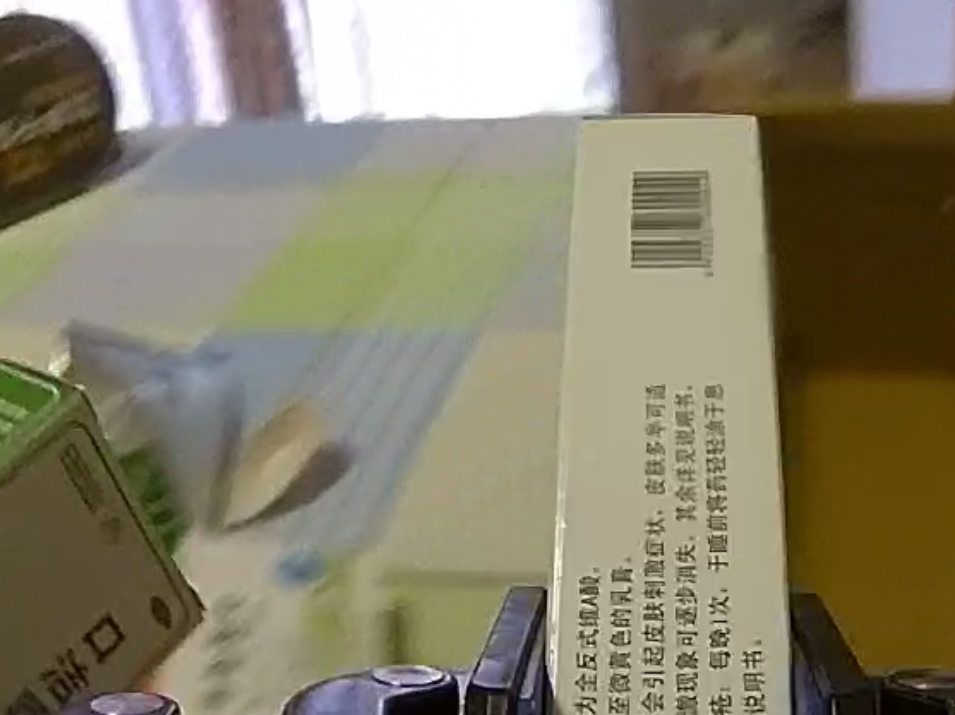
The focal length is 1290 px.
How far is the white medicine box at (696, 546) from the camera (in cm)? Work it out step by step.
True size ≈ 2.3 cm
Opposite edges: (554, 546), (786, 546)
Size in pixels = 786 − 554 = 232 px
Depth = focal length × true size / size in pixels = 1290 × 2.3 / 232 = 12.8 cm
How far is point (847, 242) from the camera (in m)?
0.523
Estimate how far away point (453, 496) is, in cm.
50.6
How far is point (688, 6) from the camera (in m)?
0.665
